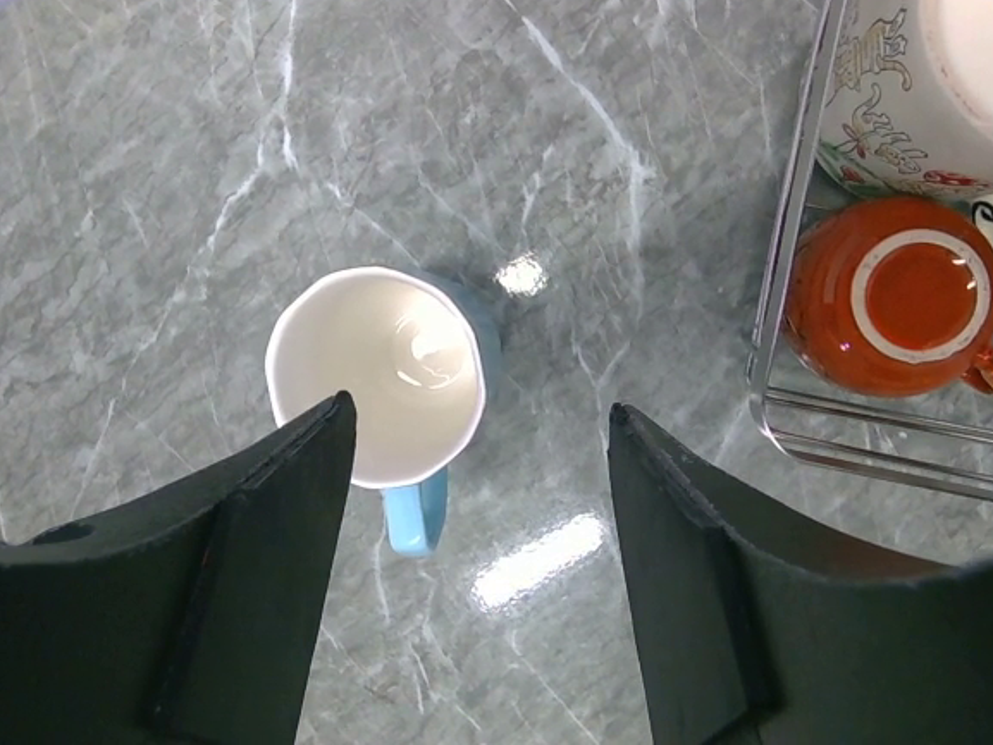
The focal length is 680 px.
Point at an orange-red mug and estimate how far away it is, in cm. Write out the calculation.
Pixel: (897, 300)
Endpoints: (892, 198), (903, 396)
Size in the image = sqrt((903 - 892)**2 + (396 - 198)**2) = 198 px
Real size ~ 7.7 cm
Distance = focal length * real size / size in the image = 680 * 7.7 / 198 = 26.4 cm
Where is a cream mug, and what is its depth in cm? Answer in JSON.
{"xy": [974, 40], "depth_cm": 19.6}
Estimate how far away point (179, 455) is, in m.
0.376
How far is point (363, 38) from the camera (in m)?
0.347
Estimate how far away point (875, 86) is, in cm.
23.3
